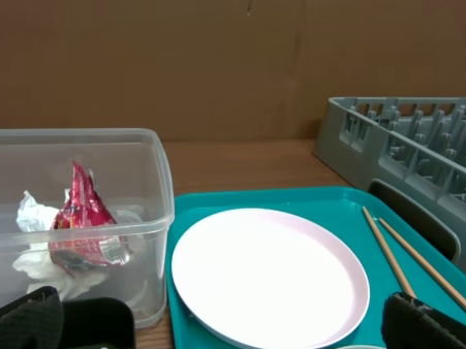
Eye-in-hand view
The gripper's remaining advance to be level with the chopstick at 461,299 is 17.4 cm.
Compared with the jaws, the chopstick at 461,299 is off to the right.
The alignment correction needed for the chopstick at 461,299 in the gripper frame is 23.3 cm to the right and 17.1 cm down.
